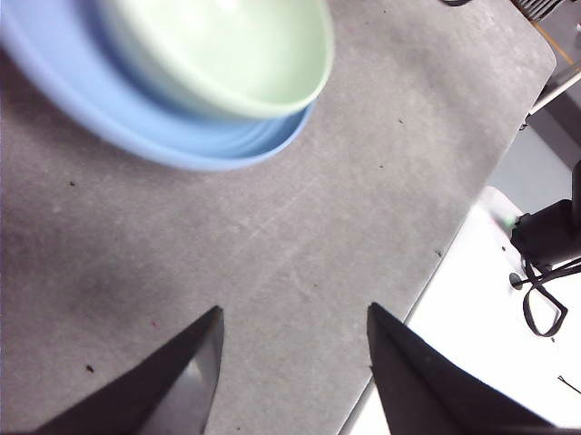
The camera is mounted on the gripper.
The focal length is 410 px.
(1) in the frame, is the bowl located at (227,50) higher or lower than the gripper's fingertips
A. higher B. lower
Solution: A.
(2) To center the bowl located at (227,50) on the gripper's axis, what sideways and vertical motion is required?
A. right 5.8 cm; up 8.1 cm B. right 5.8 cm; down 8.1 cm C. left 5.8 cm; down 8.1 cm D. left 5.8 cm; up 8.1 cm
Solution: D.
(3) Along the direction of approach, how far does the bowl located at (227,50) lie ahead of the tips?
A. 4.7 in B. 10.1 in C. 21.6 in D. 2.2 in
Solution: B.
